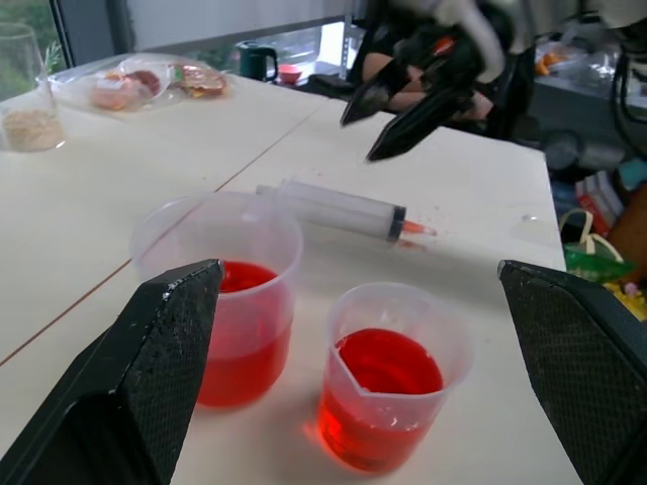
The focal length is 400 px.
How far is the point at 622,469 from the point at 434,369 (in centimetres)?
16.8

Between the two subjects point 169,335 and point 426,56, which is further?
point 426,56

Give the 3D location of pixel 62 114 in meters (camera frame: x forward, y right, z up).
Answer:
(0.540, -0.356, 0.182)

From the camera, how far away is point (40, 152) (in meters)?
0.462

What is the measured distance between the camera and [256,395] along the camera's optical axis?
10.00 inches

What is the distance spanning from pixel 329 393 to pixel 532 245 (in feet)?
1.108

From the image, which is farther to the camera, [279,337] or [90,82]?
[90,82]

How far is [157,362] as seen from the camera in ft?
0.213

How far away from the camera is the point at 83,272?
322mm

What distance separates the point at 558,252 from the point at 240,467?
0.399 metres

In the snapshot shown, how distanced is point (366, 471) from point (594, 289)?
0.200m

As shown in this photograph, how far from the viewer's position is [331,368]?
0.206 m

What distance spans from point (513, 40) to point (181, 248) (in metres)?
0.256

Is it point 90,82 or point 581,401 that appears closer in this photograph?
point 581,401

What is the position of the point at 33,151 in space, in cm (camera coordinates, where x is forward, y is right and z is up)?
(45.7, -33.4, 11.2)

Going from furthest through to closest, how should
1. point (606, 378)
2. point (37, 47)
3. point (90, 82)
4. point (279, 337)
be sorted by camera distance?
point (90, 82), point (37, 47), point (279, 337), point (606, 378)

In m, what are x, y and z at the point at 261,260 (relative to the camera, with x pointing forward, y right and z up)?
(0.273, -0.042, -0.009)

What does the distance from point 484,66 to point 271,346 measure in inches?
8.76

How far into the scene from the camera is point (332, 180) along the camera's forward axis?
487mm

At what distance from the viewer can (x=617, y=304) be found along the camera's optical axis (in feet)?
0.220

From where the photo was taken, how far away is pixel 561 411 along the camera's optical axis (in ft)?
0.246

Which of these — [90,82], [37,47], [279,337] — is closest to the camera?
[279,337]

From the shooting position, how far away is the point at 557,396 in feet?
0.251
